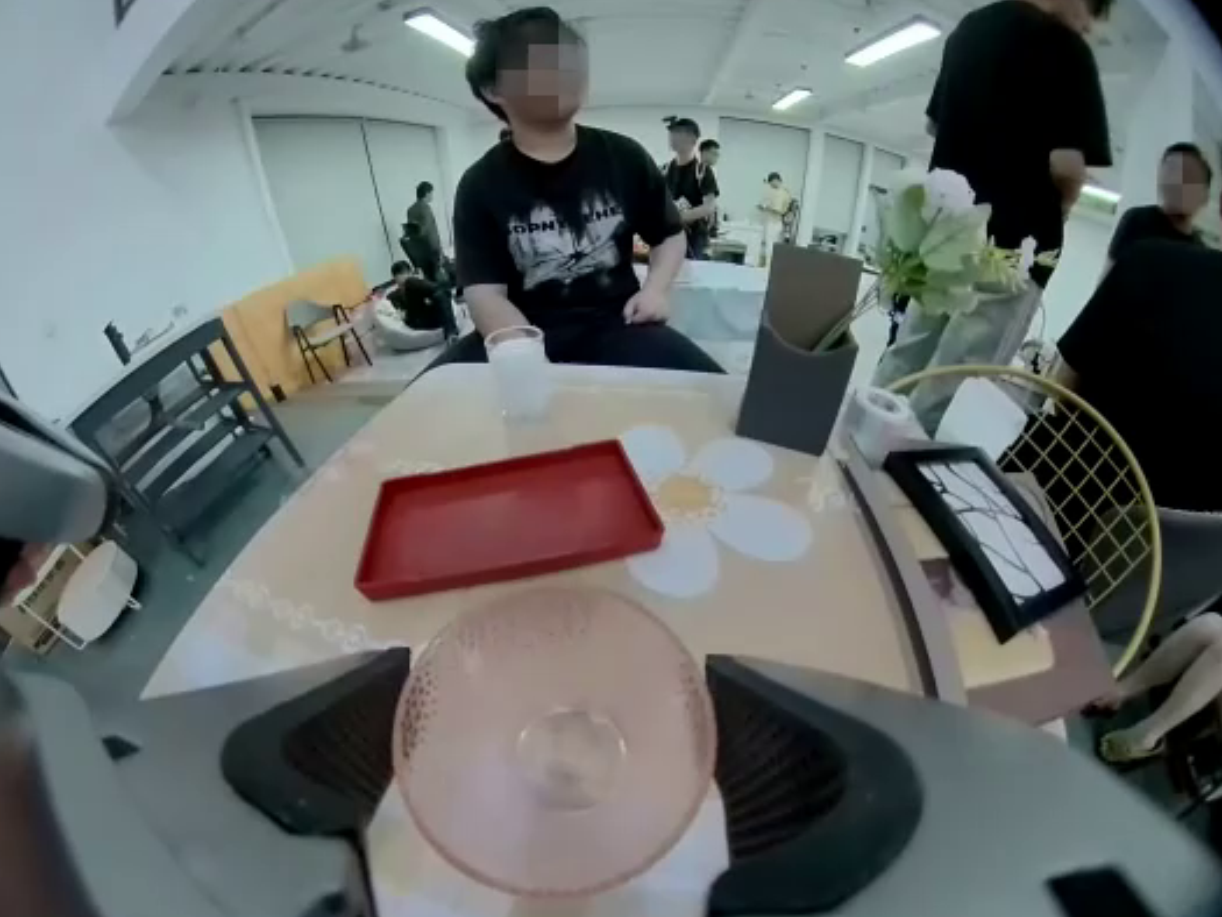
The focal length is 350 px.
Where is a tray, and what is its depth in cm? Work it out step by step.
Location: (508, 522)
Opposite edges: (364, 545), (646, 494)
Apparent span = √((646 − 364)² + (545 − 494)²) = 287 px
True span ≈ 20.7 cm
Distance from the camera = focal length × true span / apparent span = 350 × 20.7 / 287 = 25.2 cm
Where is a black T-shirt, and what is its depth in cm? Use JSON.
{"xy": [564, 224], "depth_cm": 64.0}
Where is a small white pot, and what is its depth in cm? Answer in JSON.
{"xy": [515, 368], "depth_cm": 31.7}
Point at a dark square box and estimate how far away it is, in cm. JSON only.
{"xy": [804, 382], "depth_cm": 25.3}
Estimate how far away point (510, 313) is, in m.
0.681
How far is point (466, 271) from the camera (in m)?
0.674
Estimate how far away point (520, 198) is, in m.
0.600
